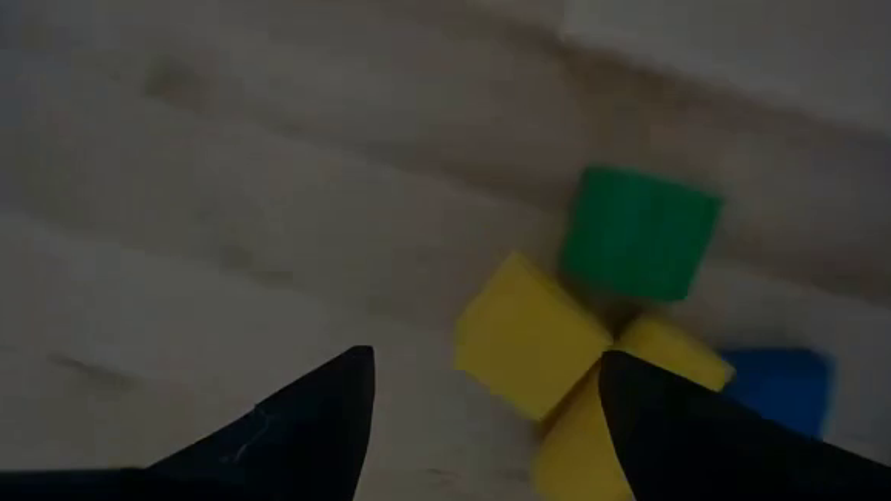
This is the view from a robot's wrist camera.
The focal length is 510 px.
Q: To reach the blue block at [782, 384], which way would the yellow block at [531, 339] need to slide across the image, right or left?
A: right
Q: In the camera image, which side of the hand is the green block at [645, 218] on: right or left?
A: right
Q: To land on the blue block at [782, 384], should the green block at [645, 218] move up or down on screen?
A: down
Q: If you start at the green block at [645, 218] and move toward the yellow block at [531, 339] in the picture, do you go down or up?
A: down
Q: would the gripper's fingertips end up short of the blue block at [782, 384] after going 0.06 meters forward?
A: no
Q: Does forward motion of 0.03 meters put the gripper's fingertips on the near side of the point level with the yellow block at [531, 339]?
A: no
